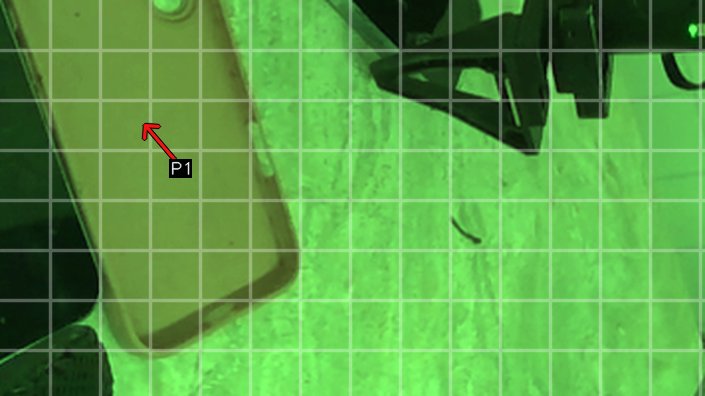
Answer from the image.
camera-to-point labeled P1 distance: 0.26 m
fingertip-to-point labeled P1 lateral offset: 0.11 m to the left
